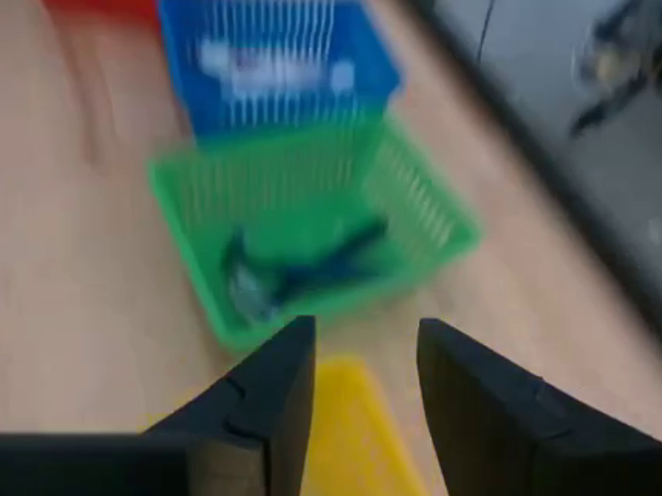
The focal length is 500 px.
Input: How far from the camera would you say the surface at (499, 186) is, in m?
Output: 0.380
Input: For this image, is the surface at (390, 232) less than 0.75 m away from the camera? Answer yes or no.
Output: yes
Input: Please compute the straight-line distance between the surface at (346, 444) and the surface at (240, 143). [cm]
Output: 16.5
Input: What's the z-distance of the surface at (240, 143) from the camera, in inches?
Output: 10.8
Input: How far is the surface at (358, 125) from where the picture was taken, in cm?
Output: 31.0
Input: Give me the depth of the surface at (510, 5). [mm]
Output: 2315
